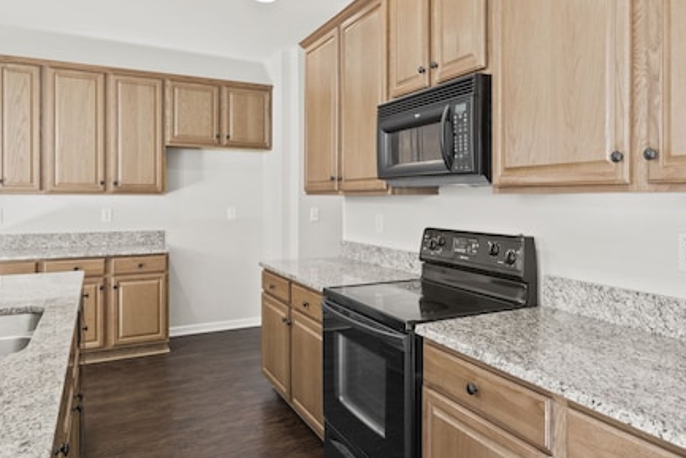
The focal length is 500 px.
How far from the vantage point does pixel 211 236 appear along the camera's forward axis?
5.07 m

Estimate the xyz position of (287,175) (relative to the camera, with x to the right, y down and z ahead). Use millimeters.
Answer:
(-518, -523, 4863)

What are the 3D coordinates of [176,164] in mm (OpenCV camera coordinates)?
(-1545, -619, 4851)

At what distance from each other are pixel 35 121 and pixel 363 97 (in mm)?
2855

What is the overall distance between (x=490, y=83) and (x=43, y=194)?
375 cm

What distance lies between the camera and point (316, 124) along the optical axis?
10.7 feet

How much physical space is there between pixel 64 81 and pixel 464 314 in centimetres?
385

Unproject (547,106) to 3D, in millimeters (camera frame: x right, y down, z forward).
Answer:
(668, -398, 1571)

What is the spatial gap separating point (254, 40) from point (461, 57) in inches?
113

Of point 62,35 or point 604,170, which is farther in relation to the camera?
point 62,35

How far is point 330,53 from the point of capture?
9.97 ft

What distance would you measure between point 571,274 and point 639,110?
74 cm

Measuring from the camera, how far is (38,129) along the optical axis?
13.5 feet

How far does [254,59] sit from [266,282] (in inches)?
106

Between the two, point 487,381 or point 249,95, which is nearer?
point 487,381

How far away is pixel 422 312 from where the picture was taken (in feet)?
5.98

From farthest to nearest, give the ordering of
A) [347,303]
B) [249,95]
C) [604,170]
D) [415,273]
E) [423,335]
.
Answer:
1. [249,95]
2. [415,273]
3. [347,303]
4. [423,335]
5. [604,170]

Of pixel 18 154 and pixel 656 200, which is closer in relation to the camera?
pixel 656 200

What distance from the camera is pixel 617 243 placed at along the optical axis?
167 centimetres

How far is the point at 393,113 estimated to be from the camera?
236cm

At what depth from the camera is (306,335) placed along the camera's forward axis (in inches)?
106

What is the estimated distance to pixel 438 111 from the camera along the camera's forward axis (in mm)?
2014

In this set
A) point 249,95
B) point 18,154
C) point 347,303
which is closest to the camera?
point 347,303
